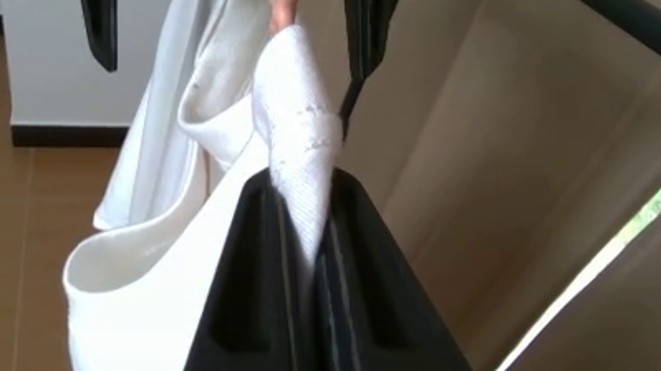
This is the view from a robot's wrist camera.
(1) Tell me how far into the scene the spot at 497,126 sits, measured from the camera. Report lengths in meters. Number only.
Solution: 0.9
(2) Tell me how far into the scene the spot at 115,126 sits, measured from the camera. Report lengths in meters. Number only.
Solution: 1.8
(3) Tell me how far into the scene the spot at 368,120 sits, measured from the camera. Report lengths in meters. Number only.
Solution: 1.3
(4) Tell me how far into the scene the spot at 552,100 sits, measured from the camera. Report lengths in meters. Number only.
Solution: 0.8
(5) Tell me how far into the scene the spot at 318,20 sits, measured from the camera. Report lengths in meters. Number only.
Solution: 1.4
